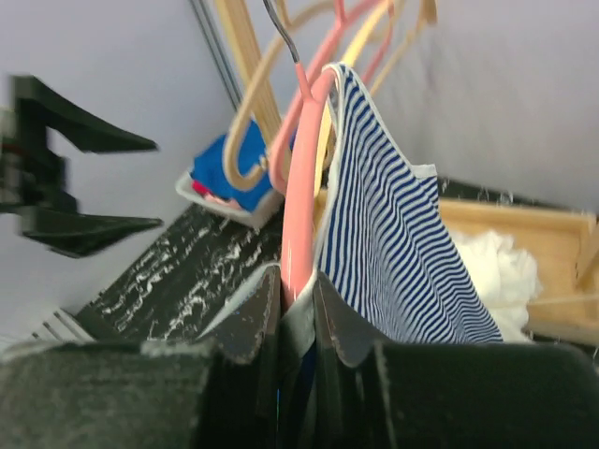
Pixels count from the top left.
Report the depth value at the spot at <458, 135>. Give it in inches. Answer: 30.6 inches
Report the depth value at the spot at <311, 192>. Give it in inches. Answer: 5.7 inches
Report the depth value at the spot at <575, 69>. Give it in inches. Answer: 22.4 inches
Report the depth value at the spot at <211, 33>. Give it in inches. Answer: 37.2 inches
